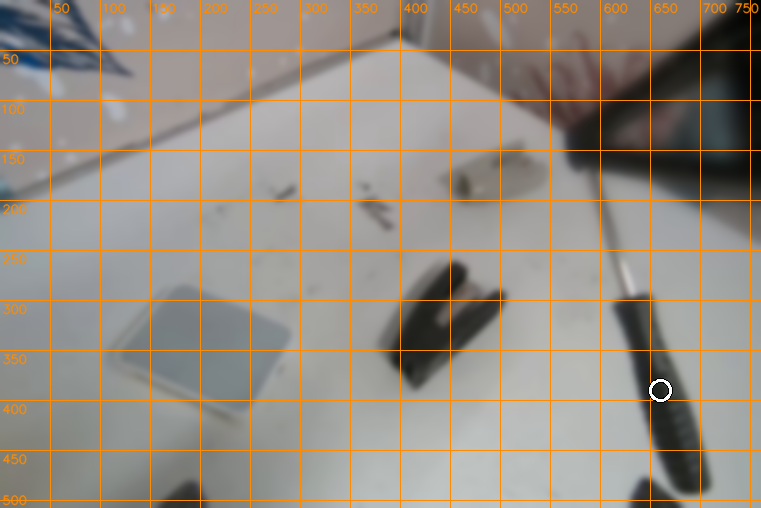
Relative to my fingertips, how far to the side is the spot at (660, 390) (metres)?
Right 0.100 m.

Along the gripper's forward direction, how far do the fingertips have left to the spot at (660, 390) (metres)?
0.068 m.

